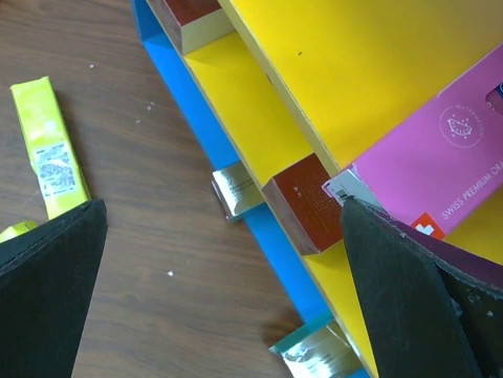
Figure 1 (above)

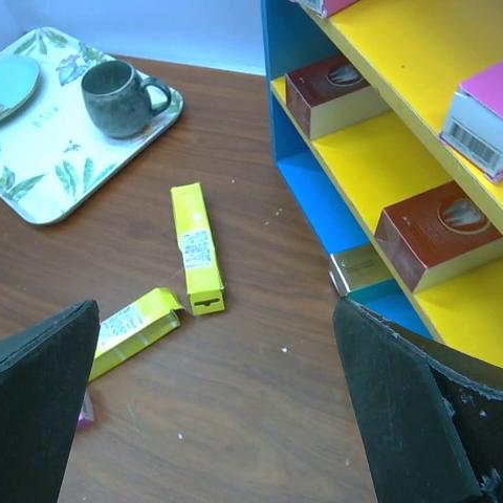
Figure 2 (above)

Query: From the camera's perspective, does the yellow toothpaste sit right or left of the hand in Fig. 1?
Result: left
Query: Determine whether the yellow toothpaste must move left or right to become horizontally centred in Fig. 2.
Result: right
